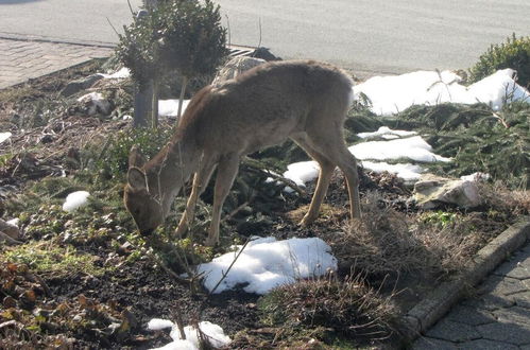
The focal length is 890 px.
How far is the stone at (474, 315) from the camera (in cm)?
680.9
